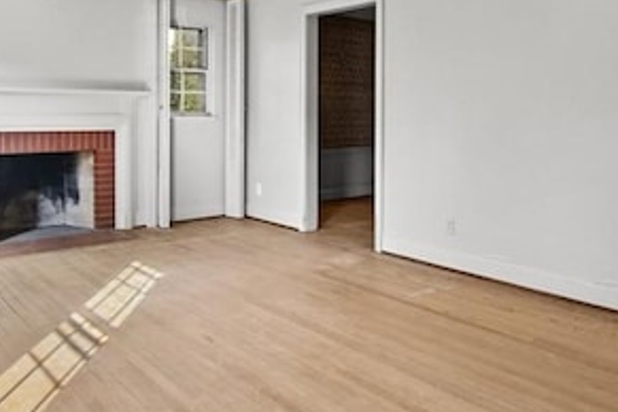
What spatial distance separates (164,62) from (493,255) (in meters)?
3.73

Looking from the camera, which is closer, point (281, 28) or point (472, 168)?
point (472, 168)

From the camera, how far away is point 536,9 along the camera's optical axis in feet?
13.0

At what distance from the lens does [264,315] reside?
3810mm

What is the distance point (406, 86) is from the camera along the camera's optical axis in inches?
194

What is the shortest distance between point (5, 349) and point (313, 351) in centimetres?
156

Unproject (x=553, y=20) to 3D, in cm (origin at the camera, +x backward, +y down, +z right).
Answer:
(-387, -122, 161)

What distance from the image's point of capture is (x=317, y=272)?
4.75 m

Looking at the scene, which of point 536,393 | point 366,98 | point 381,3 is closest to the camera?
point 536,393

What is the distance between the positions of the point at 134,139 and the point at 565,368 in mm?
4584

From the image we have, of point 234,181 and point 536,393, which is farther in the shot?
point 234,181

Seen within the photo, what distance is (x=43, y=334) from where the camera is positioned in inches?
140

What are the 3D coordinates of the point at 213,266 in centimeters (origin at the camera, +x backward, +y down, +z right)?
(-490, 43, -73)

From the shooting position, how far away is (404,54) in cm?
491

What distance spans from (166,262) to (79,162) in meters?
1.92

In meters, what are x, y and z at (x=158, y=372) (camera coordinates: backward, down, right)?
(-3.04, 0.74, -0.69)

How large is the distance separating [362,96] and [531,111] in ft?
13.5

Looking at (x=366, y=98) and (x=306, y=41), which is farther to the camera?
(x=366, y=98)

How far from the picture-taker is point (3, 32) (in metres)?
5.34

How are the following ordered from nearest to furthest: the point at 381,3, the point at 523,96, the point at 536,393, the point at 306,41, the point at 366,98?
1. the point at 536,393
2. the point at 523,96
3. the point at 381,3
4. the point at 306,41
5. the point at 366,98

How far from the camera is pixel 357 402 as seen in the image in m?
2.74

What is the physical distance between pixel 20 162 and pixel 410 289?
3.94 m

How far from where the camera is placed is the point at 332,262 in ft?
16.6
